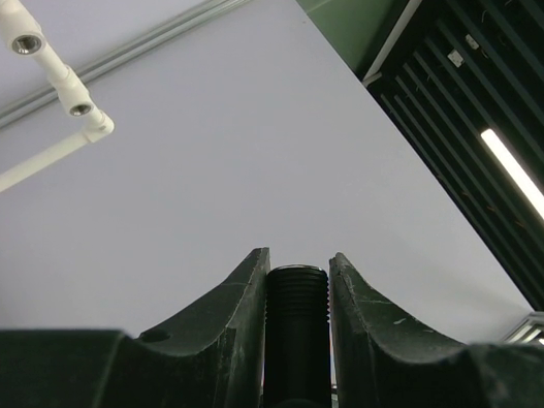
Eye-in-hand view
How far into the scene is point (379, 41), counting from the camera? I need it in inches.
90.5 inches
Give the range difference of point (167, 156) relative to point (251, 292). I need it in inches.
31.4 inches
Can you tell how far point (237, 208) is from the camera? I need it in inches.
34.8 inches
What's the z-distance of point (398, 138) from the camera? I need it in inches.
36.9 inches
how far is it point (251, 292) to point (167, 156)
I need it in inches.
32.9 inches
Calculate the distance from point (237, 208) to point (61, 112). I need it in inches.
17.4 inches
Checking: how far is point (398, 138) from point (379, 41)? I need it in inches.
63.1 inches
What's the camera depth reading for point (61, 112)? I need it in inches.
35.7 inches
